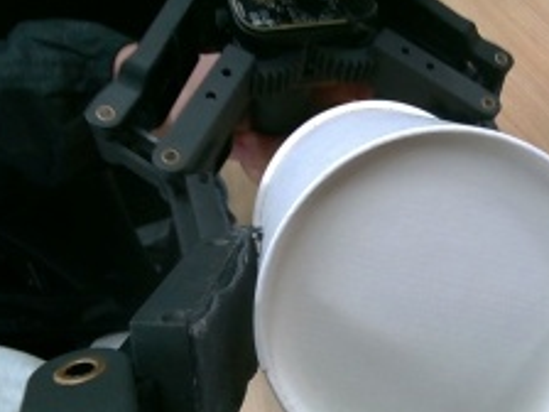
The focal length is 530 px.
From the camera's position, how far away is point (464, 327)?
7.8 centimetres

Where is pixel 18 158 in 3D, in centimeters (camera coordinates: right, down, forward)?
(-14.1, -2.6, 33.1)

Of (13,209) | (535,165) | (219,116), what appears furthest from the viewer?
(13,209)

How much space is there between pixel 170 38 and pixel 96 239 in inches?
9.80

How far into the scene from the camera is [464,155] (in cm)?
7.4

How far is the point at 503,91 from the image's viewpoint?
0.341 meters

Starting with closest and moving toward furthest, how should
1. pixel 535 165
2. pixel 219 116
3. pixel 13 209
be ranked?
1. pixel 535 165
2. pixel 219 116
3. pixel 13 209

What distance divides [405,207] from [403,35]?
0.416 feet

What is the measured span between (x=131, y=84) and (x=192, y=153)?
0.105 feet

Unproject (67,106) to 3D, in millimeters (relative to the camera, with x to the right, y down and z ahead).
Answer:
(-109, -53, 314)

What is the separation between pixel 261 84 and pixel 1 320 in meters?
0.263

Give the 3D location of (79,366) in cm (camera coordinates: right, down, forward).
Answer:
(-2.4, 2.1, 7.3)

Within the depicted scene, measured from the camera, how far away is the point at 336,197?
0.078 meters

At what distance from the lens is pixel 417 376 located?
3.13 inches

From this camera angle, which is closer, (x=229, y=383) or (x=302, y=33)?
(x=229, y=383)

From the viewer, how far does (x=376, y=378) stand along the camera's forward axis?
0.264ft

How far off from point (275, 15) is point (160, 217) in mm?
282

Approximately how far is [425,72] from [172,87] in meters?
0.082

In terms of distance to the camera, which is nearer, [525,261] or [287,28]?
[525,261]

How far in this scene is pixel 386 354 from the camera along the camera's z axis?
0.080m

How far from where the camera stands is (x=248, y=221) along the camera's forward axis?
39.5 cm

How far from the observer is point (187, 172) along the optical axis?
0.516ft

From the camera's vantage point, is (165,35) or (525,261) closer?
(525,261)
